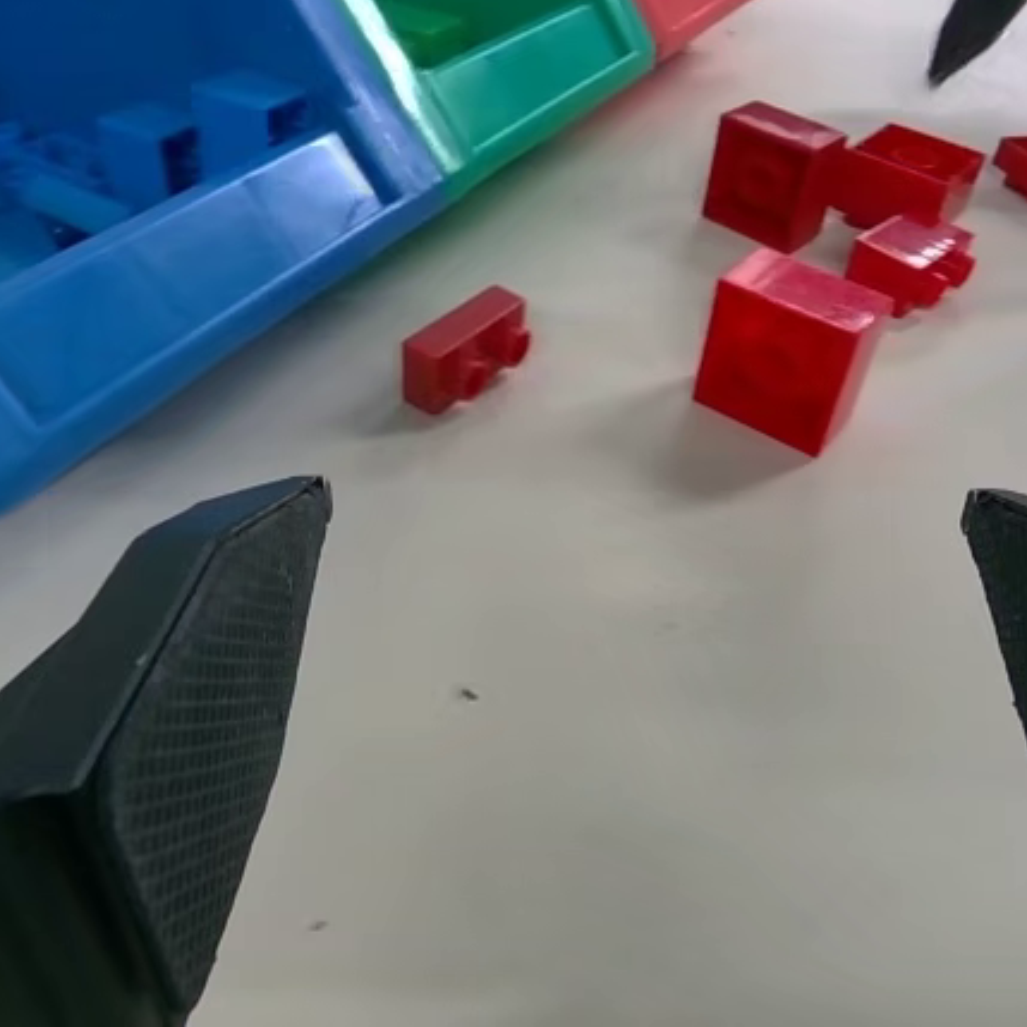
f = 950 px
> need width of the small red block @ <772, 159>
3.4 centimetres
> In this picture, how far from the camera is the small red block @ <772, 159>?
26.7 centimetres
